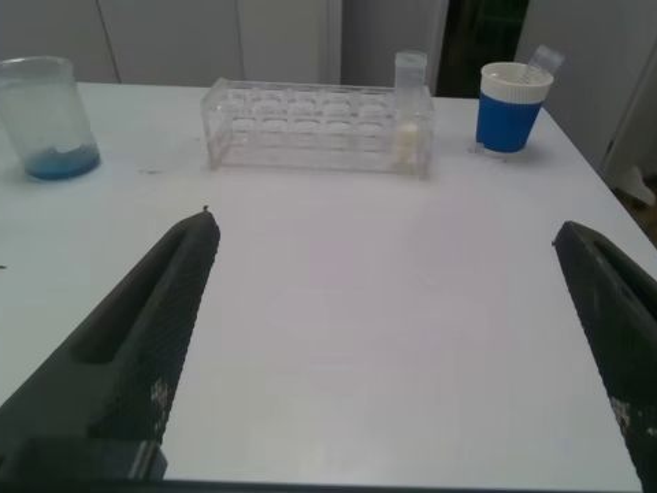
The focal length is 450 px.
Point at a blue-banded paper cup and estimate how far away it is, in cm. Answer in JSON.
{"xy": [512, 97], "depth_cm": 47.4}
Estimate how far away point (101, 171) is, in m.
0.47
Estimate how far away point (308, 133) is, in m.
0.46
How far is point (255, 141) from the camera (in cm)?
46.8
